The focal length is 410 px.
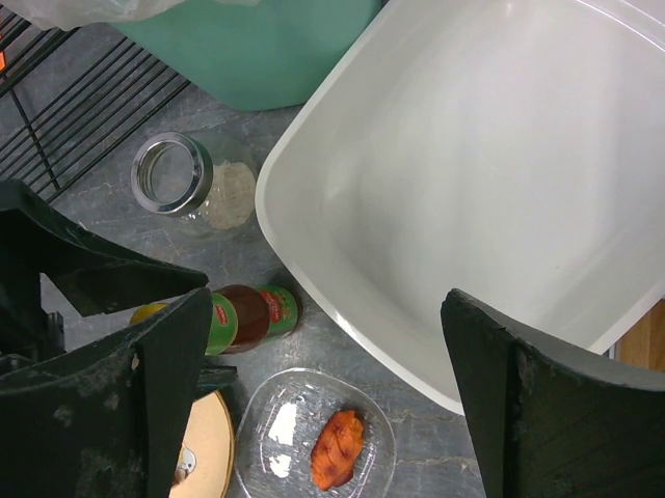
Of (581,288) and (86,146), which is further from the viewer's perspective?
(86,146)

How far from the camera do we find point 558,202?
0.345m

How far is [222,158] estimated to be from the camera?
1.139 ft

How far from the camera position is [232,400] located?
40.8 centimetres

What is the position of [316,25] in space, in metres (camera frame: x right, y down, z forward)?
(-0.010, -0.157, 0.282)

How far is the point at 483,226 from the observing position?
0.359 metres

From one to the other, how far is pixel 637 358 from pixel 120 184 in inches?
20.81

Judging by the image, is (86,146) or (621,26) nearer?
(621,26)

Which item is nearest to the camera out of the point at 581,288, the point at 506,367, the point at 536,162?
the point at 506,367

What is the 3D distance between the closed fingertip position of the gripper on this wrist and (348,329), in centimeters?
16.2

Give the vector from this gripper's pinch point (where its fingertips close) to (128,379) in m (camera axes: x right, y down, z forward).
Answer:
(-0.042, 0.010, -0.061)

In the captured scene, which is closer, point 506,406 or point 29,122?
point 506,406

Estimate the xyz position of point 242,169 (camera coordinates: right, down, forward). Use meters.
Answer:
(-0.081, -0.074, 0.375)

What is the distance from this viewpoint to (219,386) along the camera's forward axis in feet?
0.732

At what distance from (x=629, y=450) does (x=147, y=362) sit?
0.096 meters

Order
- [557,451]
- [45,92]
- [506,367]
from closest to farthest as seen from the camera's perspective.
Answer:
1. [557,451]
2. [506,367]
3. [45,92]

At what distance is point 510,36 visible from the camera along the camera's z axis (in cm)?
36.4

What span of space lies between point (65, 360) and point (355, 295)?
0.281 m

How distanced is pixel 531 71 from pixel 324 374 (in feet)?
1.097

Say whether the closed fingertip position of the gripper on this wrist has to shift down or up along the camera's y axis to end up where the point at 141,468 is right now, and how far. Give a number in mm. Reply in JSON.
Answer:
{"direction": "down", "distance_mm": 33}

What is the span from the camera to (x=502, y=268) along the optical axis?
1.156 feet

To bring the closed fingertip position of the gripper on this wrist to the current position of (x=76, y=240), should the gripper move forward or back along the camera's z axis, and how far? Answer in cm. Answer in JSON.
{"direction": "forward", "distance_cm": 5.6}

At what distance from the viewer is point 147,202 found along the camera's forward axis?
1.077 feet

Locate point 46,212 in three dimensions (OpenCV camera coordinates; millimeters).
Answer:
(-139, -18, 196)

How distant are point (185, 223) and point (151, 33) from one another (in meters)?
0.150

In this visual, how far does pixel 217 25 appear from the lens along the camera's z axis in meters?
0.256

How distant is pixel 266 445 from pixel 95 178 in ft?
1.168
